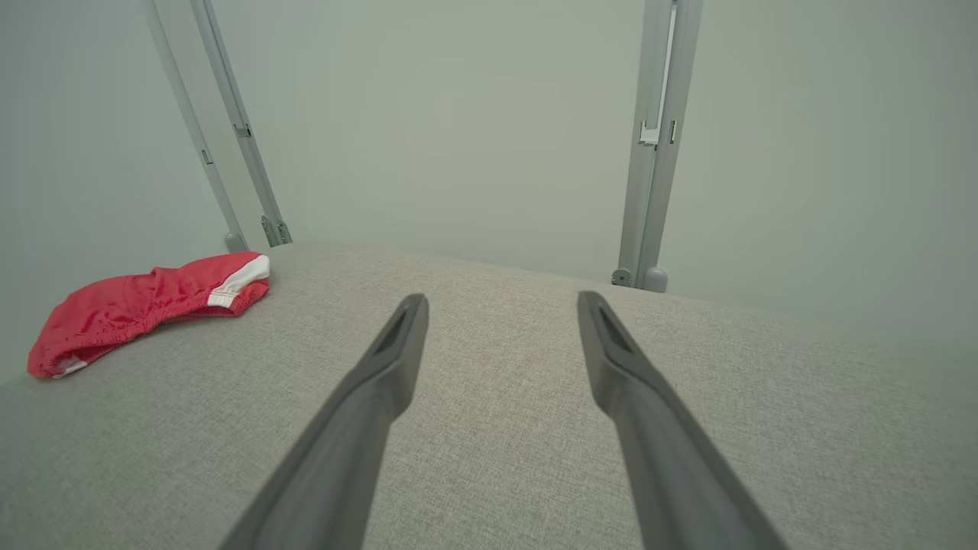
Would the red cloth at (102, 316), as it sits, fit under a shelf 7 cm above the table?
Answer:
yes
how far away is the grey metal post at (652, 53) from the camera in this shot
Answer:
54.5 cm
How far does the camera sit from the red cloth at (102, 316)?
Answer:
40.6 cm
